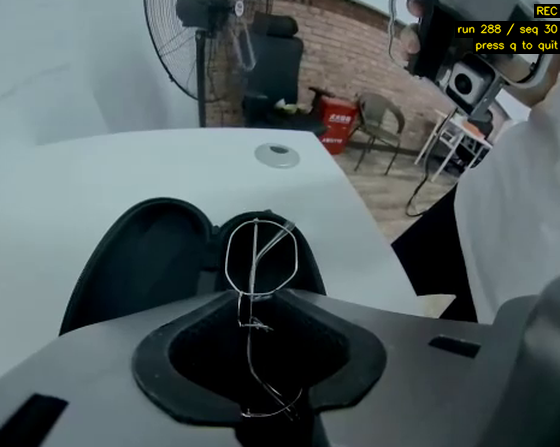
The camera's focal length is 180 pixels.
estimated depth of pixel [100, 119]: 36.2 centimeters
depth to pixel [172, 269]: 14.1 centimeters
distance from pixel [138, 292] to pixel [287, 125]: 126.5 centimeters
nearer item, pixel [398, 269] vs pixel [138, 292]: pixel [138, 292]
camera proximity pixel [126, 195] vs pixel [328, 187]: pixel [126, 195]
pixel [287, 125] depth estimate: 114.2 centimeters
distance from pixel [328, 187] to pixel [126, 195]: 26.1 centimeters
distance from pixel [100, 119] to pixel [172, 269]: 66.0 centimeters
